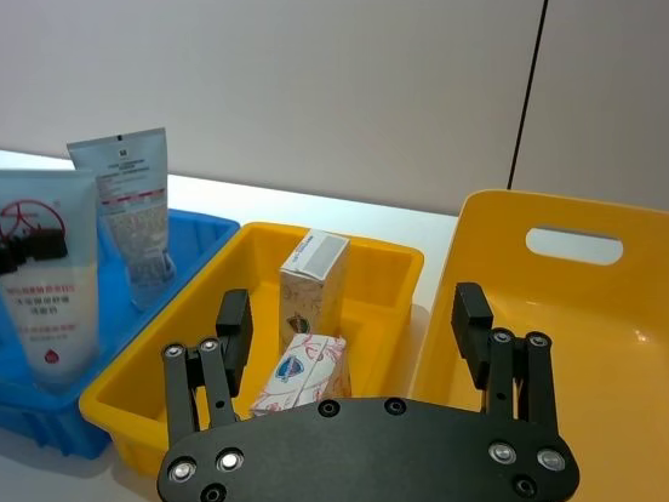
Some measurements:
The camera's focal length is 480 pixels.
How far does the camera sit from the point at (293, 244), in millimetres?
Around 456mm.

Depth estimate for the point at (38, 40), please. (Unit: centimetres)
65.7cm or so.

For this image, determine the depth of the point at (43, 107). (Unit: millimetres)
Depth: 726mm.

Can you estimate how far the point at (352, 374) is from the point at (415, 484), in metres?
0.300m

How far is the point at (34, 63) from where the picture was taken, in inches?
It's about 26.9in away.

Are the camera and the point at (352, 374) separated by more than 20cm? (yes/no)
yes

